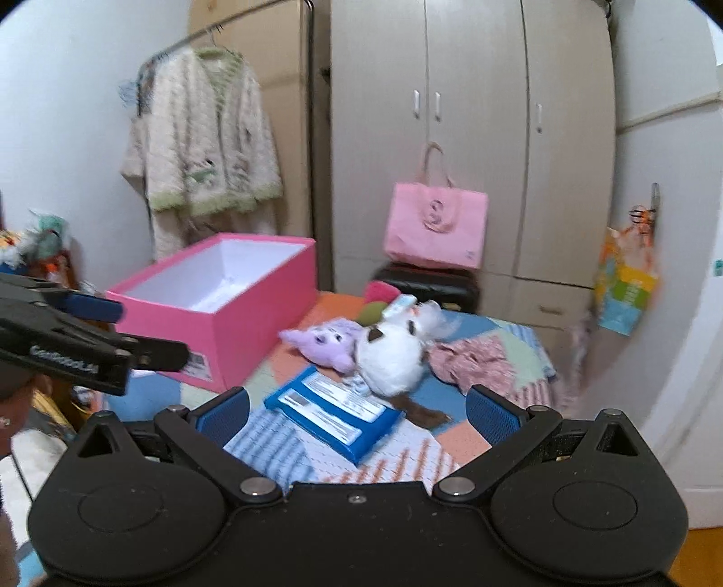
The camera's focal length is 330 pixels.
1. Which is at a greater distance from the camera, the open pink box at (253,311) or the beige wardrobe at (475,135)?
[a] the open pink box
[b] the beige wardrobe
b
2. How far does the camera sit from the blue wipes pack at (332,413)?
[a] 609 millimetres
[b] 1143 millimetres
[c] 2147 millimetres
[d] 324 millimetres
d
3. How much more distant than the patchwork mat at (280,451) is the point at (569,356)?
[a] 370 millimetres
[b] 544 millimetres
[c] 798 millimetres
c
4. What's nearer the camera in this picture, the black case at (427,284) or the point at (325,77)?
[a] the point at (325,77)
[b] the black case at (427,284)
b
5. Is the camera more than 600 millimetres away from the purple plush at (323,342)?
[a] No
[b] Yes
a
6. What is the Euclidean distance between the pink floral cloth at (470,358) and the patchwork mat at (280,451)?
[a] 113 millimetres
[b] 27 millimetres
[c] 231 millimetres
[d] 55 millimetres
c
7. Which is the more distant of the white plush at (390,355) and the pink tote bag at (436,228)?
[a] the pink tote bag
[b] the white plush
a
